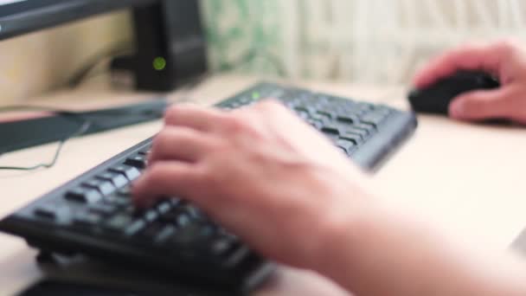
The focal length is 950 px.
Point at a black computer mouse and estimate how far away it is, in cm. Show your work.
Position in the image: (449, 91)
Edge pixels: (411, 105), (492, 76)
Span in pixels = sqrt((492 - 411)^2 + (105 - 76)^2) = 86 px
True span ≈ 9.5 cm
Depth = focal length * true span / span in pixels = 950 * 9.5 / 86 = 104.9 cm
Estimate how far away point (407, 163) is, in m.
0.905
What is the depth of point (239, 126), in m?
0.727
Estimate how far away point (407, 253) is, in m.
0.665
